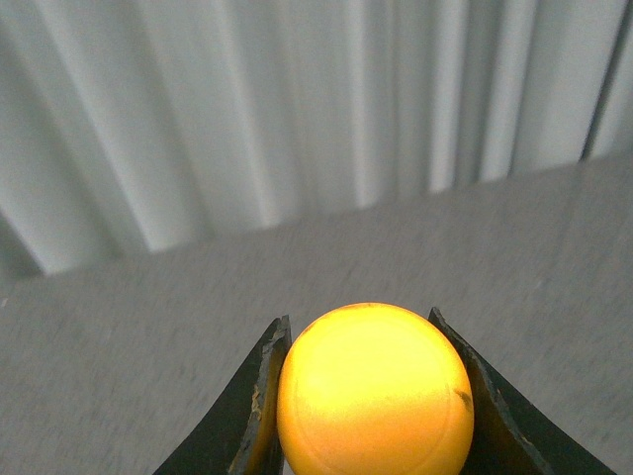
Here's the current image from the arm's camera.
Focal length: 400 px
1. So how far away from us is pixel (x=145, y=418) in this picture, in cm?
32.3 cm
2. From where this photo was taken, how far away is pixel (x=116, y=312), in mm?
434 mm
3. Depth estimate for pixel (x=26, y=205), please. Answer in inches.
18.5 in
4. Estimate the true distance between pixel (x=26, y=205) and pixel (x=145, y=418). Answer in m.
0.317 m
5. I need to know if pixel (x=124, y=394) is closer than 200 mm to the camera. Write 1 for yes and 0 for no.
0
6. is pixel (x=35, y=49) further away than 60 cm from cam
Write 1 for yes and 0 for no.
0
